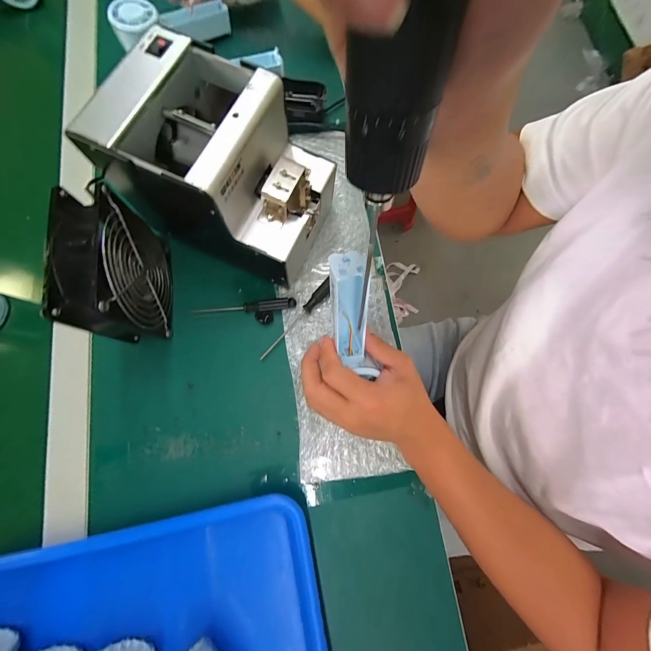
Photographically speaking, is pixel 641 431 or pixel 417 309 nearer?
pixel 641 431

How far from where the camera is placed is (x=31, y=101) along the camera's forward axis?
55.9cm

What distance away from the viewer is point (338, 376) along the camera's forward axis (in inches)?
9.74

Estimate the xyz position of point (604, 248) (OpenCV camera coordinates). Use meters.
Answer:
(0.212, -0.059, 0.222)

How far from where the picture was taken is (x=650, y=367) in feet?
0.640

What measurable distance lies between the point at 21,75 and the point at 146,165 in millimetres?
617

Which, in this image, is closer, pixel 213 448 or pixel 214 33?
pixel 213 448

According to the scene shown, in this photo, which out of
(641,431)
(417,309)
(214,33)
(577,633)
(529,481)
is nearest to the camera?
(641,431)

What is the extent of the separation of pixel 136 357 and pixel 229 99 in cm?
27.9

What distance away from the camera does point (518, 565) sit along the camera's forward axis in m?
0.258

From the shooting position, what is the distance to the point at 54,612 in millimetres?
277

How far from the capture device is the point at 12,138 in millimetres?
583

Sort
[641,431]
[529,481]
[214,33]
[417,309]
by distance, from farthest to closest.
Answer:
[417,309] → [214,33] → [529,481] → [641,431]

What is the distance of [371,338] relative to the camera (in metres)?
0.272

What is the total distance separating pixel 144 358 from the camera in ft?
1.058

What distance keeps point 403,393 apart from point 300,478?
0.473ft

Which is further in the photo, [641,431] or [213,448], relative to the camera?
[213,448]

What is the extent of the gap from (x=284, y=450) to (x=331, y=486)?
6.1 centimetres

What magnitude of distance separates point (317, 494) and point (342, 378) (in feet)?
0.464

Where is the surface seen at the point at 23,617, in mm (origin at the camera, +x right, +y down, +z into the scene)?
(-280, 270, 270)

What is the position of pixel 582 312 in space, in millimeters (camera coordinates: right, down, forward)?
(212, -11, 241)

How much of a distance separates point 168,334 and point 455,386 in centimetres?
38.1

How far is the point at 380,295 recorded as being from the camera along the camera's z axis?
351 mm
